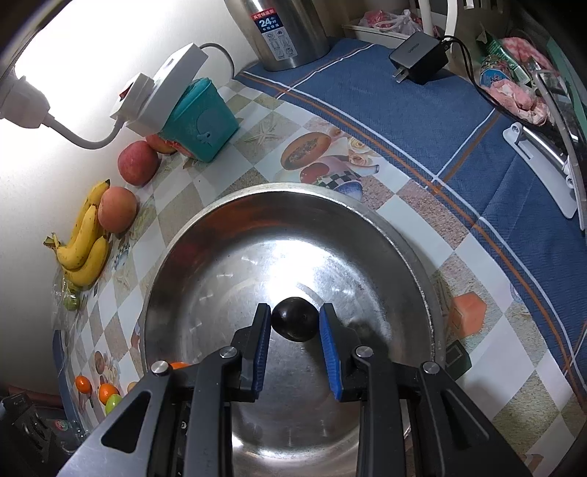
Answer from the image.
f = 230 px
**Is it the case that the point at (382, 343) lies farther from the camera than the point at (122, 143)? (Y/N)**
N

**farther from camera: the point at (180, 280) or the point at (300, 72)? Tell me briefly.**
The point at (300, 72) is farther.

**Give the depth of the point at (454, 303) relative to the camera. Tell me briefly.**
The camera is 11.7 cm from the point at (454, 303).

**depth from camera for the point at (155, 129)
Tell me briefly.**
Close to 16.6 cm.

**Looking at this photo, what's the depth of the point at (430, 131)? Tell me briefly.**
15.8 cm from the camera.

